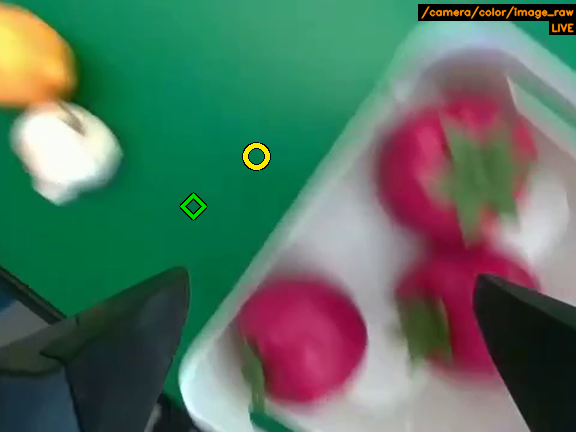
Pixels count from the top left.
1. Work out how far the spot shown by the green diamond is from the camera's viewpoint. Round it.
24 centimeters
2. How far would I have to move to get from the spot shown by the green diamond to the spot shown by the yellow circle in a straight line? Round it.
5 centimeters
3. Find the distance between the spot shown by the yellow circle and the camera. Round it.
23 centimeters
